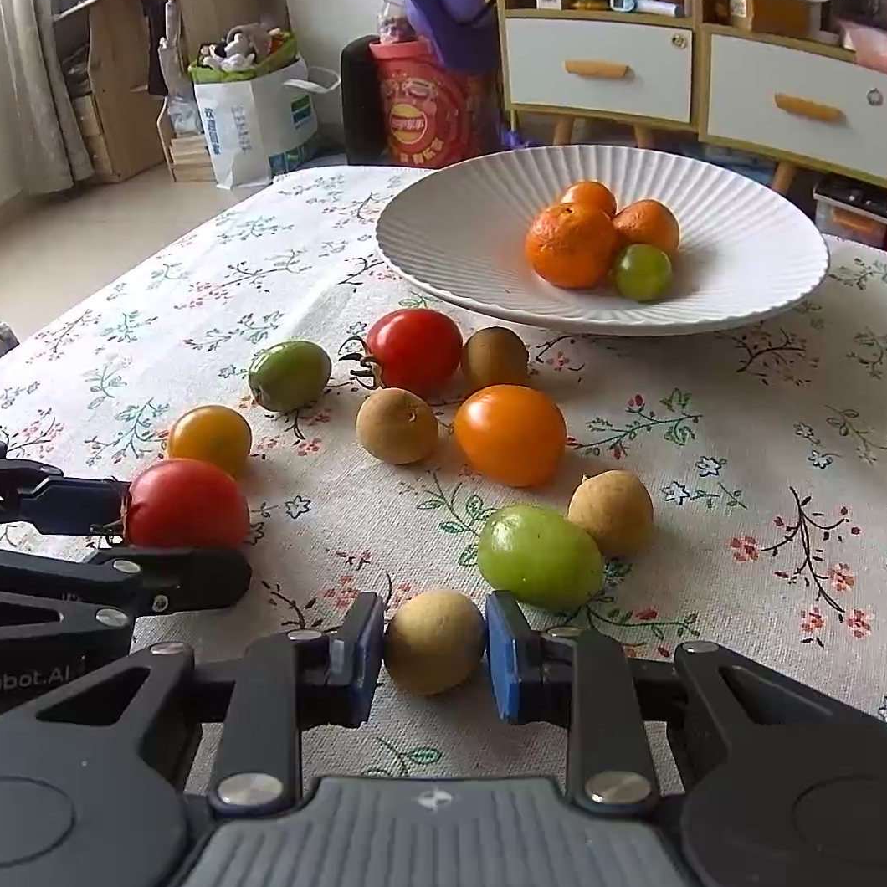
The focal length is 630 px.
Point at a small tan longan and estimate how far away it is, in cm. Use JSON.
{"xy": [435, 640], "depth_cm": 14.4}
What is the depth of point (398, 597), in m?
0.180
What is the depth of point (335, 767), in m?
0.143
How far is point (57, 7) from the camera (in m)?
1.457
